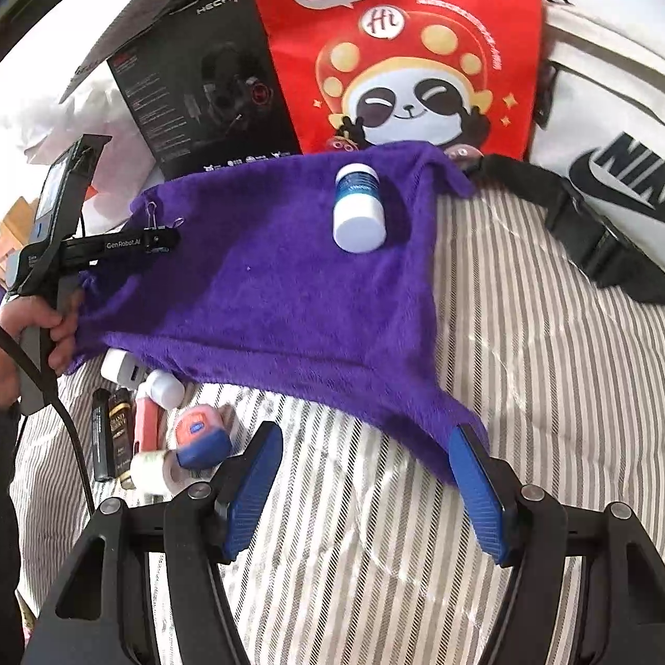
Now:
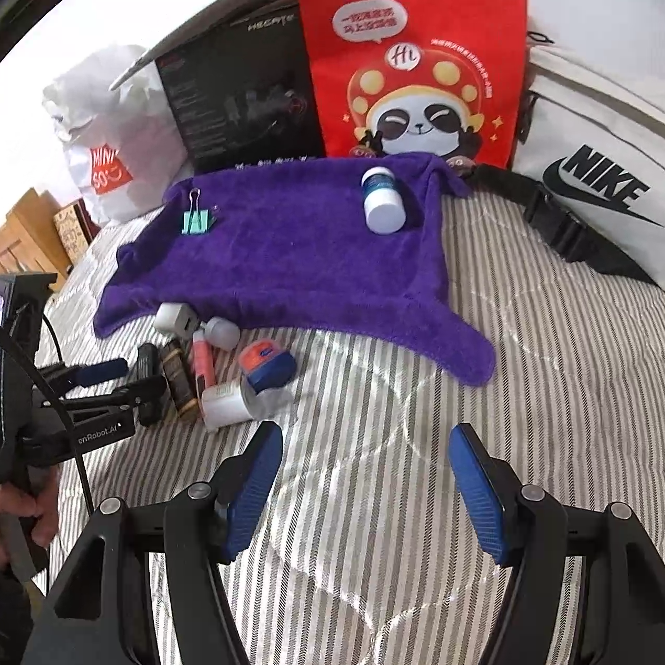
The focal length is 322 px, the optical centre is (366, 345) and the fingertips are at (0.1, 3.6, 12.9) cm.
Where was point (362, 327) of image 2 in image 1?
[318, 391]
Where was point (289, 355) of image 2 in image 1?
[223, 433]
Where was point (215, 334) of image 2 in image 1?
[156, 392]
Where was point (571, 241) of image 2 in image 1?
[604, 261]
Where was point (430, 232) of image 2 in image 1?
[417, 253]
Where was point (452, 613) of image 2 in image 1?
out of view
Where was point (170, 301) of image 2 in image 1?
[115, 347]
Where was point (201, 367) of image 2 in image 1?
[140, 429]
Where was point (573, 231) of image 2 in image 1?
[607, 248]
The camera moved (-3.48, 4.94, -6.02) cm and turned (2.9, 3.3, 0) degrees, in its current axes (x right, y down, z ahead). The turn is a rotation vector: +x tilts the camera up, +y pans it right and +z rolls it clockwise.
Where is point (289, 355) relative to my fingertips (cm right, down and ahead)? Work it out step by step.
In image 1: (223, 433)
Lens distortion: noticeable, but triangulation still works here
With the camera's turn undone = (223, 433) rotated by (-2.9, -3.3, 0) degrees = (198, 454)
Parallax in y = 454 − 355 = 99 px
Pixels from centre = 454 − 345 = 109 px
Depth = (focal length × move down − pixels from centre × move ahead) / parallax = (322 × 4.94 − 109 × (-6.02)) / 99 = (1590.68 − (-656.18)) / 99 = 2246.86 / 99 = 22.7 cm
Right of the camera ≈ -5.6 cm
Down from the camera ≈ 0.8 cm
Offset = (right, down, depth) − fingertips = (-5.6, 0.8, 22.7) − (0.1, 3.6, 12.9) = (-5.7, -2.8, 9.8) cm
Between the fingers? no
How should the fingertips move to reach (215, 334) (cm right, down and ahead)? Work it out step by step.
In image 1: (156, 392)
Lens distortion: too large to triangulate
Depth ≈ 22.9 cm
Right of the camera ≈ -11.6 cm
Down from the camera ≈ -0.8 cm
Offset = (right, down, depth) − fingertips = (-11.6, -0.8, 22.9) − (0.1, 3.6, 12.9) = (-11.7, -4.4, 10.0) cm
Between the fingers? no
